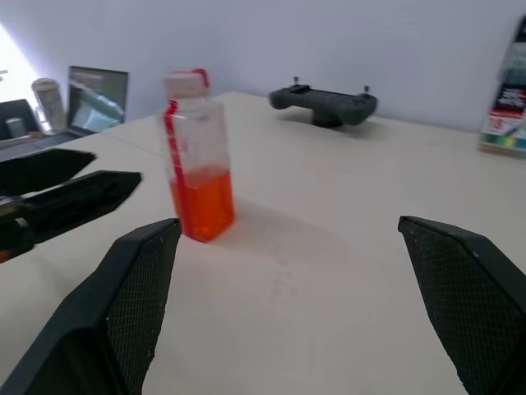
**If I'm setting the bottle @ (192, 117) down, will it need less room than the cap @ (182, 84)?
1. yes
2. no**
2.

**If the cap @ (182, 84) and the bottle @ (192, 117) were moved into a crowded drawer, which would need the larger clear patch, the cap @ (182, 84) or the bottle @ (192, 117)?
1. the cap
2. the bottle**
2.

